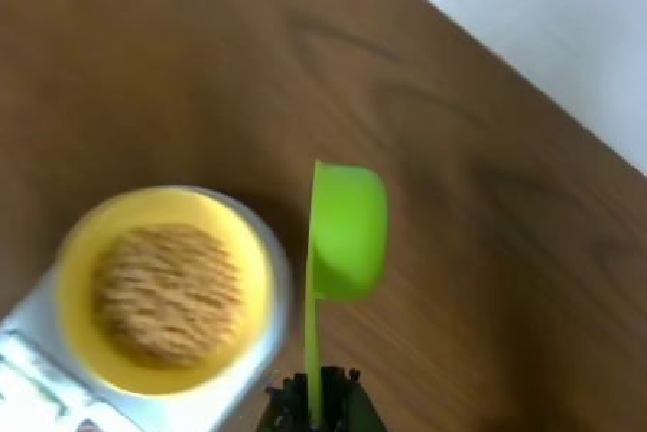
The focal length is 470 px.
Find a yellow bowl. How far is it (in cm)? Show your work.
Location: (75, 275)
Opposite edges: (57, 302), (272, 277)
Apparent span = sqrt((272 - 57)^2 + (302 - 277)^2) = 216 px
True span: about 12.2 cm
Distance = focal length * true span / apparent span = 470 * 12.2 / 216 = 26.5 cm
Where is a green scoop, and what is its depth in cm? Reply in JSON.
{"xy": [344, 230], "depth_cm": 12.9}
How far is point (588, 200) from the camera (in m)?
0.420
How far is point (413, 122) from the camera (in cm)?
40.2
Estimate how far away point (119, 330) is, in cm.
29.1
